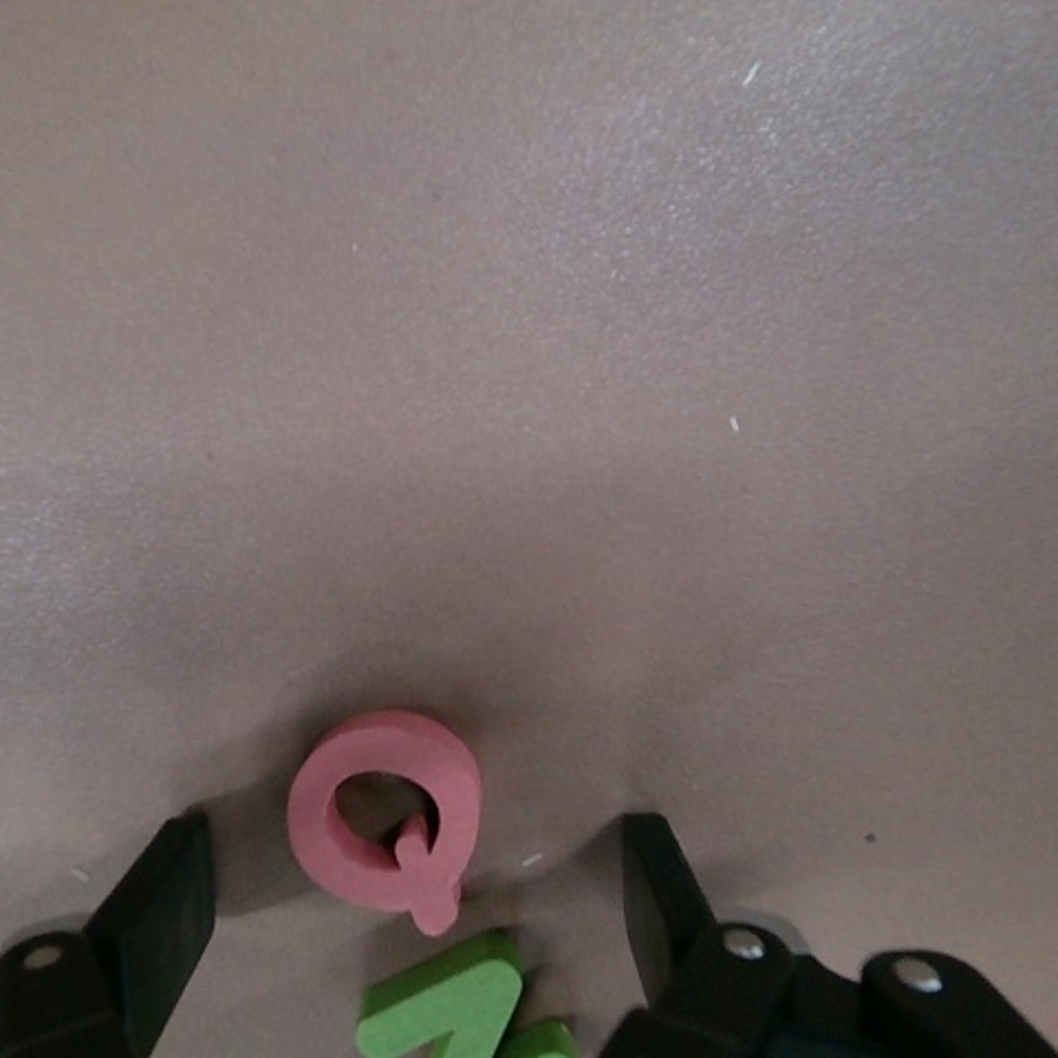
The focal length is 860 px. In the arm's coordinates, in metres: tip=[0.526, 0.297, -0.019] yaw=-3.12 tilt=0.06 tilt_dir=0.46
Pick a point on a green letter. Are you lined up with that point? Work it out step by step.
Green letter: at (450, 1003)
Going straight down, the gripper lands at: (416, 842)
Gap right in the image ≈ 0.008 m
Gap up in the image ≈ -0.019 m
Image right, in the arm's axes = (cos(yaw), sin(yaw)) = (cos(-3.12), sin(-3.12)) = (-1.000, -0.022)
Image up, in the arm's axes = (-sin(yaw), cos(yaw)) = (0.022, -1.000)
Move = gap right * image right + gap up * image up = 0.008 * (-1.000, -0.022) + (-0.019) * (0.022, -1.000) = (-0.008, 0.019) m
Target = tip + move = (0.526, 0.297) + (-0.008, 0.019) = (0.518, 0.316) m
Distance to move = sqrt((-0.008)^2 + 0.019^2) = 0.021 m
Lined up (within 0.02 m)? 0.021 >= 0.02, so no
